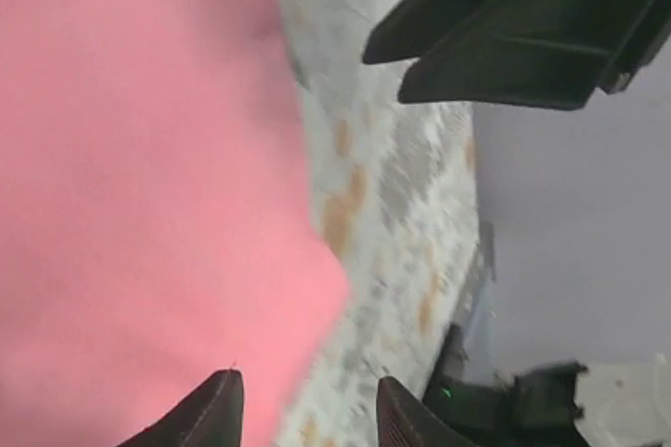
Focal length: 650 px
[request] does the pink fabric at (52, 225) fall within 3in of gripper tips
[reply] Nope
